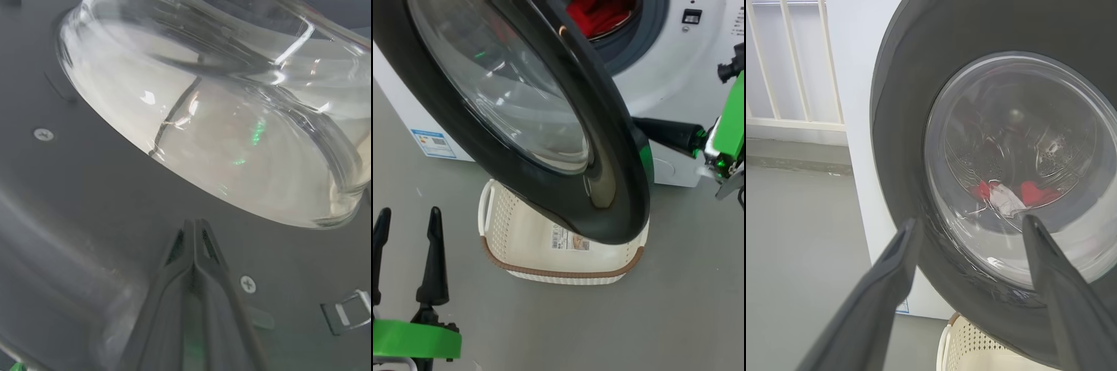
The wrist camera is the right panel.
### Can you estimate how far pixel (1057,74) is from the white railing at (753,67)? Report lengths in mm.
Just about 1316mm.

### Can you estimate how far pixel (746,58) is from pixel (872,40)? Report lengths in mm.
Just about 1116mm.

### Can you estimate how far pixel (1007,224) is from pixel (990,94)? Report lengths in mm.
Just about 246mm.

### Can you estimate how far pixel (783,351) is from pixel (807,327)? Report lengths in mm.
Just about 66mm.

### how far away is pixel (872,40) from the camera in this shot
Report lengths in mm.
It's roughly 361mm from the lens.

### If I'm looking through this camera, how far away is the white railing at (753,67)? Report lengths in mm.
Estimated at 1177mm.

### Tell which is farther away: pixel (1007,224) or pixel (990,94).
Pixel (1007,224), it's more distant.

### Let me know the depth of pixel (807,327). Report lengths in mm.
About 675mm.

